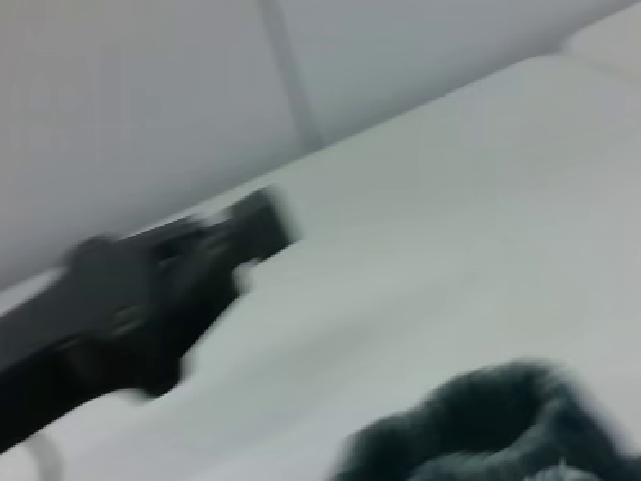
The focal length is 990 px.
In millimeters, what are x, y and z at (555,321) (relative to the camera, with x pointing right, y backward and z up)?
(113, -481, -39)

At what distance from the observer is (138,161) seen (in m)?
0.73

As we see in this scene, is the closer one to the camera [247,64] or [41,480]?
[41,480]

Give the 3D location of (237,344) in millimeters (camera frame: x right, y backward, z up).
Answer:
(-46, -550, -58)

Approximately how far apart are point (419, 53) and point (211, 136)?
0.17 m

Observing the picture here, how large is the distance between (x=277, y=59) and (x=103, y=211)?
0.561ft

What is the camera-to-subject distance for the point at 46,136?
0.70 m

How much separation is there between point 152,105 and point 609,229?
1.121 feet

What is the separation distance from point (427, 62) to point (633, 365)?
39.1 centimetres

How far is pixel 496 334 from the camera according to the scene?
0.49 metres

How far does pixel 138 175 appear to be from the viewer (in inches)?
28.92

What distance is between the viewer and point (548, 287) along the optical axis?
0.51 m

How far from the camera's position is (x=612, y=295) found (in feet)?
1.59

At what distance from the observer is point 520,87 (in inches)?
28.79

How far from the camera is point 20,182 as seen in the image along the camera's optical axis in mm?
709

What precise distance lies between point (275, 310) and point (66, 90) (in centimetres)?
24.2

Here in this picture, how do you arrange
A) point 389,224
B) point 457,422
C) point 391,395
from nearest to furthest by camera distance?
point 457,422 → point 391,395 → point 389,224

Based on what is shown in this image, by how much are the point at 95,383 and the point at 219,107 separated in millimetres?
437

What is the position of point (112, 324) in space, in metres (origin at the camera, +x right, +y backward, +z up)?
(-0.067, -0.315, -0.027)

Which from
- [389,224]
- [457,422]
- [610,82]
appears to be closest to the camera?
[457,422]

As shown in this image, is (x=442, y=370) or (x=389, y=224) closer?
(x=442, y=370)

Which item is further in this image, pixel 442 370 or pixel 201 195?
pixel 201 195

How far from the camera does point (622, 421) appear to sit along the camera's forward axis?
408 mm
